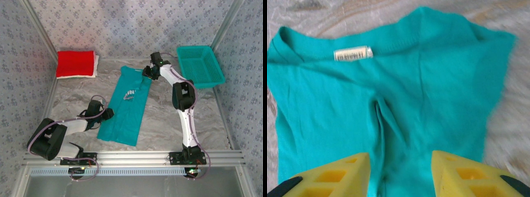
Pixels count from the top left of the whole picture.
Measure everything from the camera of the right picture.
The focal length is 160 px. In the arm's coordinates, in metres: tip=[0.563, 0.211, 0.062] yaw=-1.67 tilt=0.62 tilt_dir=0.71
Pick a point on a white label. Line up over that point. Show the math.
White label: pixel (354, 53)
Going straight down, the gripper lands at: (420, 142)
Error right in the picture ≈ -0.063 m
Error up in the picture ≈ 0.076 m
Picture right, in the arm's axes = (cos(yaw), sin(yaw)) = (cos(-1.67), sin(-1.67)) = (-0.099, -0.995)
Picture up, in the arm's axes = (-sin(yaw), cos(yaw)) = (0.995, -0.099)
Move = error right * picture right + error up * picture up = -0.063 * (-0.099, -0.995) + 0.076 * (0.995, -0.099) = (0.082, 0.055) m
New position = tip + move = (0.563, 0.211) + (0.082, 0.055) = (0.645, 0.266) m
Length of the move = sqrt(0.082^2 + 0.055^2) = 0.099 m
Lined up before the move (within 0.02 m)? 0.099 >= 0.02, so no
